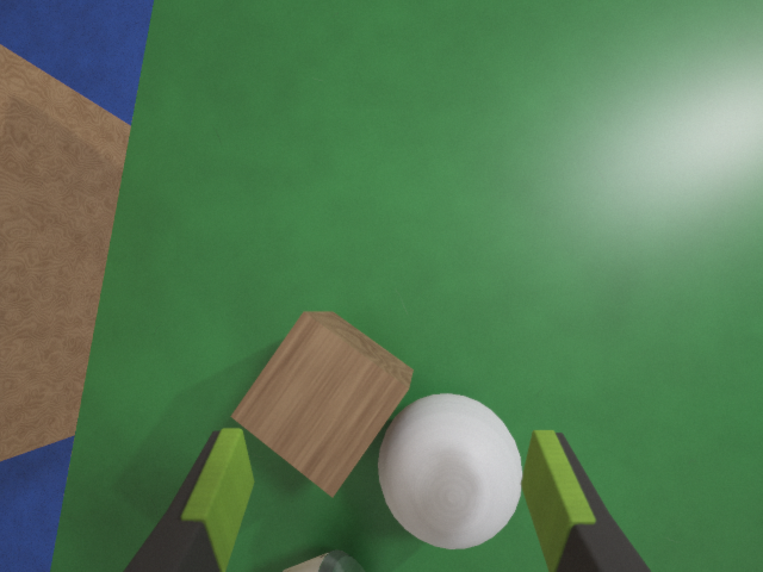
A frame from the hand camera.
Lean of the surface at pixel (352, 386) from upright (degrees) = 90
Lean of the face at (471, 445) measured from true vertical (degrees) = 53
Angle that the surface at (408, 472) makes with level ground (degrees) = 36
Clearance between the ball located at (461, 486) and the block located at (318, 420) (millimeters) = 4
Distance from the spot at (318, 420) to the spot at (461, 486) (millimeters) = 65
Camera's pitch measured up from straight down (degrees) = 7
